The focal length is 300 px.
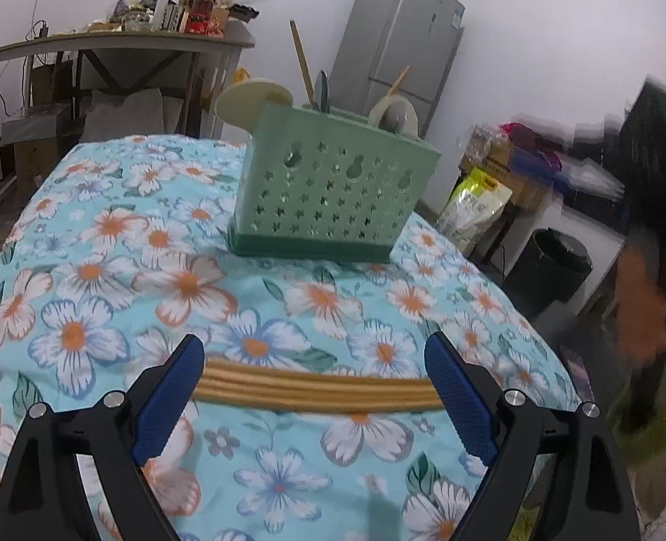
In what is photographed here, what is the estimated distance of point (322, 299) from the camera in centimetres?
23.9

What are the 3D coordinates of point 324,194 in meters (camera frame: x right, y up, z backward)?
(-0.008, 0.068, -0.265)

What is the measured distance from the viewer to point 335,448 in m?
0.151

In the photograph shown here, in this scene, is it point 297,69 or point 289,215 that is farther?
point 297,69

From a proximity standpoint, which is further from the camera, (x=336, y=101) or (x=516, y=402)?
(x=336, y=101)

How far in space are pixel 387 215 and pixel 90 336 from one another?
284 mm

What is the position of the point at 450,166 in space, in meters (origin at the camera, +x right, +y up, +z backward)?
(0.877, 0.755, -2.019)

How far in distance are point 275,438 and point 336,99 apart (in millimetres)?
2292

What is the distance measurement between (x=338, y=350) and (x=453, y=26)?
7.916 ft

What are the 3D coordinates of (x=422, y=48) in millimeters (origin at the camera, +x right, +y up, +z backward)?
(644, 1504, -1597)

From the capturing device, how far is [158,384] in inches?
3.00

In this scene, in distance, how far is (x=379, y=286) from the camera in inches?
11.56

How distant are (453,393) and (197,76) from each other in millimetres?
2231

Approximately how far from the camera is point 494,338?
289 mm

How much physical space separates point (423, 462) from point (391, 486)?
0.094 feet

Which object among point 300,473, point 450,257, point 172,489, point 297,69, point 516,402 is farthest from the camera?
point 297,69

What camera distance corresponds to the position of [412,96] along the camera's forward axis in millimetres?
1844

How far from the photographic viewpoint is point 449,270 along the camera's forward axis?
1.216 ft

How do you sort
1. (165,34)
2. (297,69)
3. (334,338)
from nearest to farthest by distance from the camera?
(334,338) < (165,34) < (297,69)

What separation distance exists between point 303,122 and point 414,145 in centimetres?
11.0

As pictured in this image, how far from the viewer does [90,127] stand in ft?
2.904

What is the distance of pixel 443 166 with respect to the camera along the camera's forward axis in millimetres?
2083

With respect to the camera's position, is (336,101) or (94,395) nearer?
(94,395)
